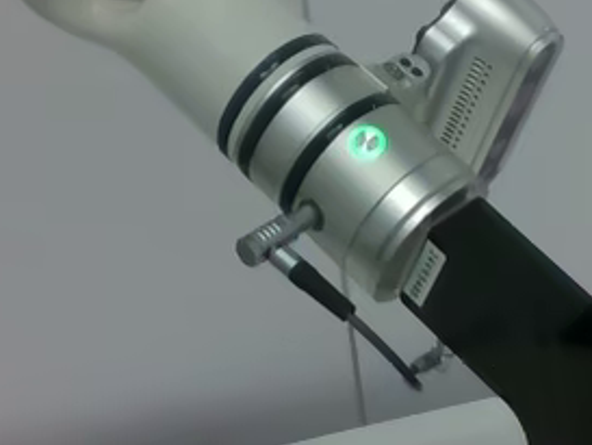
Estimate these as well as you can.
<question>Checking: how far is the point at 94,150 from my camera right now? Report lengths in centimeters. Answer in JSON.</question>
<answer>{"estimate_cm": 86.2}</answer>
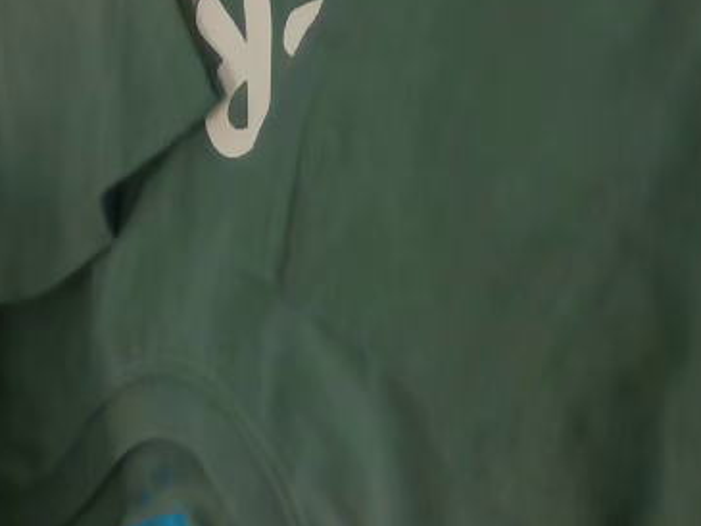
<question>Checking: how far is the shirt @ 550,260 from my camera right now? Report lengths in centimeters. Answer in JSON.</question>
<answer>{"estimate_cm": 23.6}</answer>
